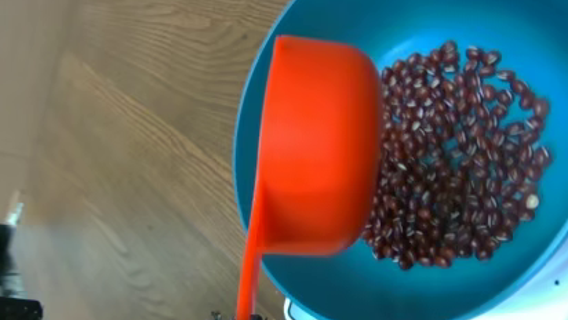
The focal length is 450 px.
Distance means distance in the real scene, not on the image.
> Say how far the spot at pixel (19, 266) is from the spot at pixel (388, 128).
83.9 centimeters.
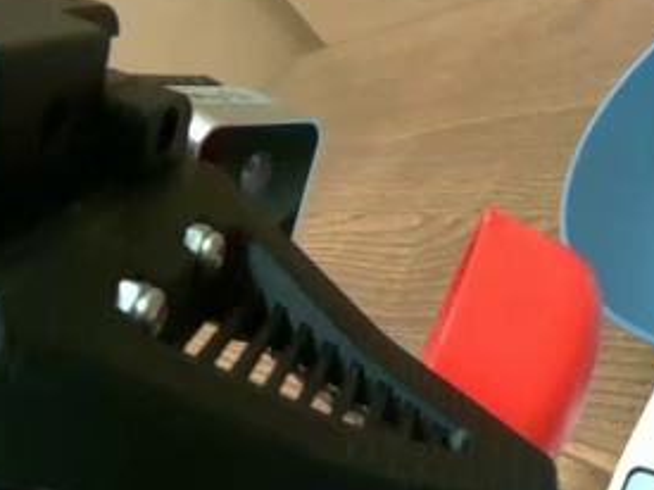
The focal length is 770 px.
> Say how far the spot at pixel (650, 179) is from the spot at pixel (162, 139).
20.8 centimeters.
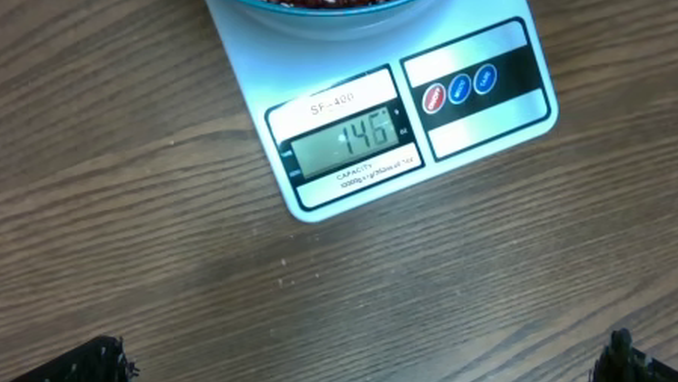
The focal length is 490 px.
> Say how far the spot at pixel (83, 0) is from the spot at pixel (175, 252).
14.3 centimeters.
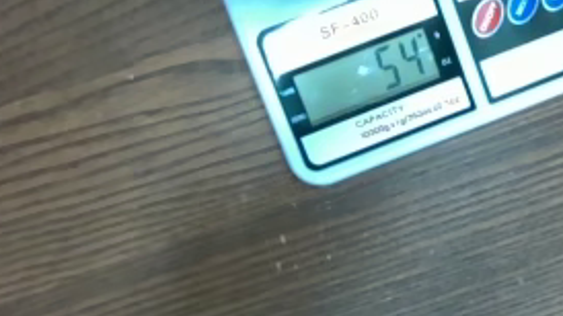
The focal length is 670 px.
> Say how far the spot at pixel (510, 154) is from the spot at pixel (348, 54).
7.8 centimeters.
